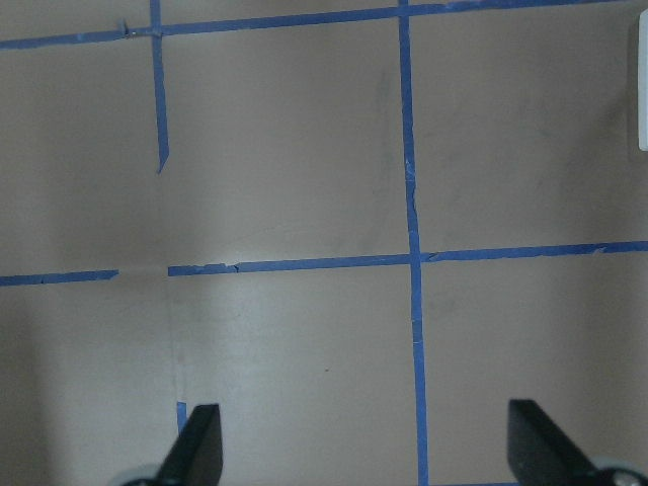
[request] Checking: how far is point (389, 465) from my camera right now (mm)? Roughly is fine. Format: JSON
[reply] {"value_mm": 481}
[request] What's the range from the camera to point (367, 115) (mm)? Roughly is fine. Format: JSON
[reply] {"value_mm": 459}
[request] what is distance of point (494, 302) to the camera
Use mm. Roughly is fine. Format: JSON
[reply] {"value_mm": 465}
[request] Point (389, 465) from point (494, 302), distance (mm)? Roughly is fine. Format: JSON
[reply] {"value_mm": 198}
[request] Determine whether point (148, 81) is located at a distance greater than 300 millimeters from the camera. Format: JSON
[reply] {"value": true}
